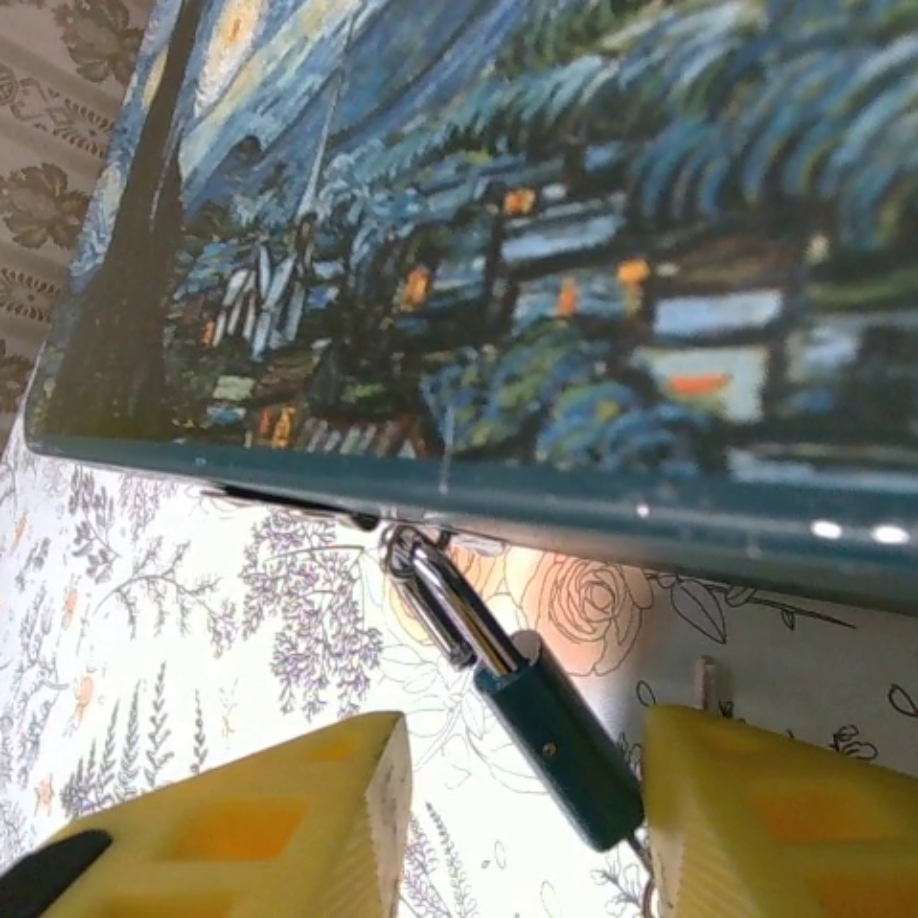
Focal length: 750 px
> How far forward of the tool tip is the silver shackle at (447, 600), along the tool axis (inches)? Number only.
0.3
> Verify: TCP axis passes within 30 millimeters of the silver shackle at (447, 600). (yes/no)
Yes
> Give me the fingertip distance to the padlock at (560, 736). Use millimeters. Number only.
5
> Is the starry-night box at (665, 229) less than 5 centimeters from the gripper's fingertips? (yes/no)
No
